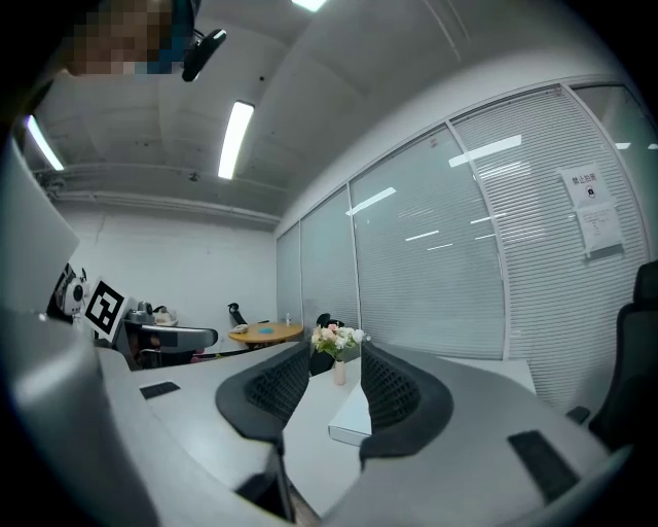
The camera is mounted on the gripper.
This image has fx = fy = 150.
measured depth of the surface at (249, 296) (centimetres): 306.2
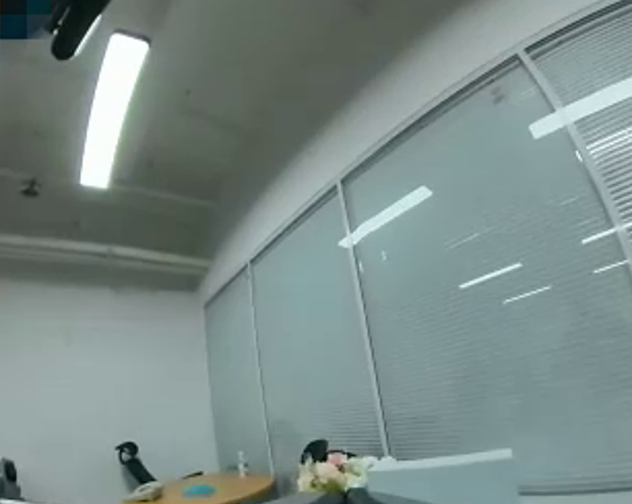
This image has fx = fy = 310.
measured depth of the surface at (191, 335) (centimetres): 334.8
